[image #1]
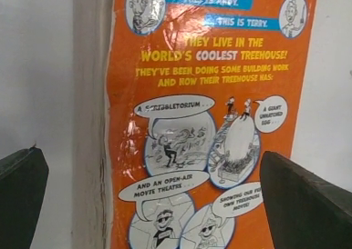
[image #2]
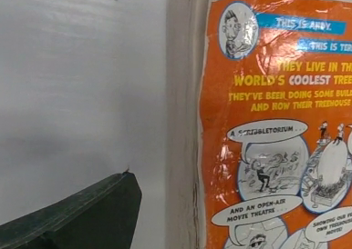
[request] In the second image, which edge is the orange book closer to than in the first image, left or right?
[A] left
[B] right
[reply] [B] right
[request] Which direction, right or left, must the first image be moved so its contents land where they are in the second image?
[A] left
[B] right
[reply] [B] right
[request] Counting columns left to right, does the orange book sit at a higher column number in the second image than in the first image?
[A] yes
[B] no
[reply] [A] yes
